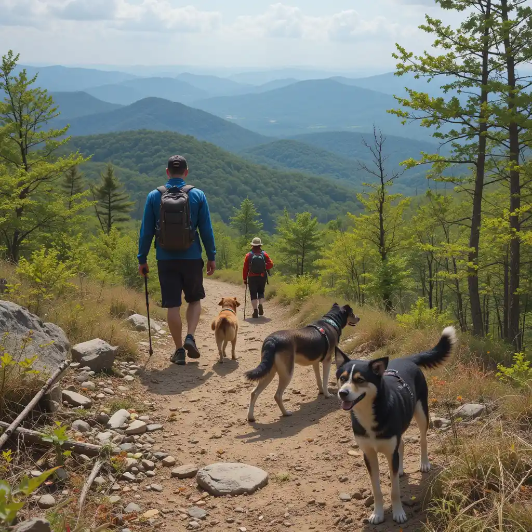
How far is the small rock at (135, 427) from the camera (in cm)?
491.0
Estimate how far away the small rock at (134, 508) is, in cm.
363.7
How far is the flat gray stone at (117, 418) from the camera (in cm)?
496.1
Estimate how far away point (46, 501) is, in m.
3.408
